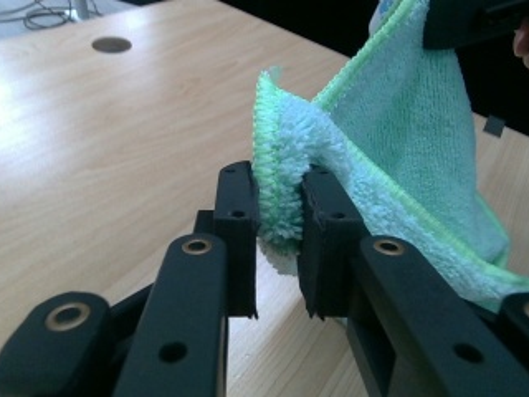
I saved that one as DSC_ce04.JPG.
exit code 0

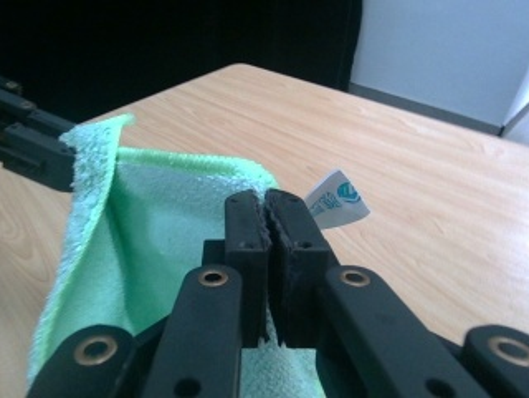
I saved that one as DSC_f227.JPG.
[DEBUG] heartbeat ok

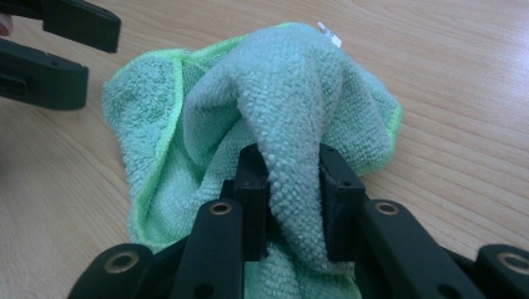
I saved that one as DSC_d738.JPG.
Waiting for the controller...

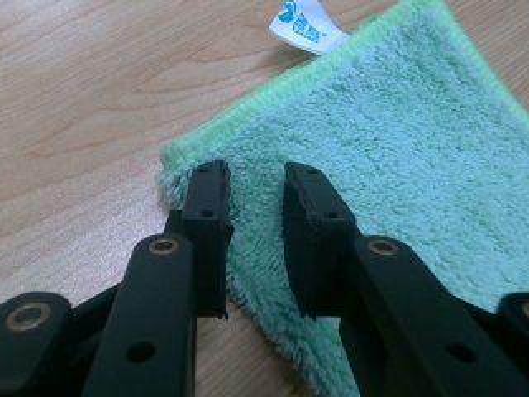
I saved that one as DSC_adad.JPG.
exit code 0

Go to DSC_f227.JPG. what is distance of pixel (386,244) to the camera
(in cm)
33.5 cm.
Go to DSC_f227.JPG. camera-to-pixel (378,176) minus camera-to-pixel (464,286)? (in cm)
11.4 cm.
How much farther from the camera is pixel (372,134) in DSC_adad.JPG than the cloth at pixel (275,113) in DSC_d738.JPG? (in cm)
4.2 cm.
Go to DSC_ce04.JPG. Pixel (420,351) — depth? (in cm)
5.0 cm.
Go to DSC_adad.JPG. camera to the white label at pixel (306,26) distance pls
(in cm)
12.6 cm.
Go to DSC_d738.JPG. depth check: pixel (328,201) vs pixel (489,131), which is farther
Pixel (489,131).
